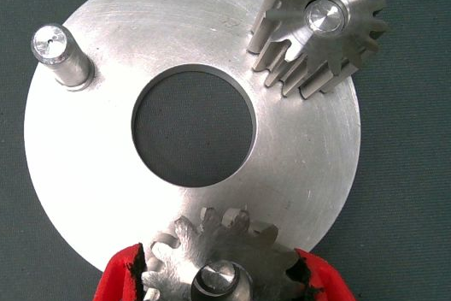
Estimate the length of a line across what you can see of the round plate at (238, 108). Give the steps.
True size ≈ 13.1 cm
Endpoints: (24, 129), (355, 98)
Size in pixels = √((355 − 24)² + (129 − 98)²) = 332 px
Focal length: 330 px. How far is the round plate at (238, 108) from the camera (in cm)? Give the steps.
Depth = focal length × true size / size in pixels = 330 × 13.1 / 332 = 13.0 cm
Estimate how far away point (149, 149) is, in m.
0.136
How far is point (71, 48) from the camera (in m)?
0.108
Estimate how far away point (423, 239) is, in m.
0.137
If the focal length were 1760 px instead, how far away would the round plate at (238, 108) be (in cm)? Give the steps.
Depth = focal length × true size / size in pixels = 1760 × 13.1 / 332 = 69.4 cm
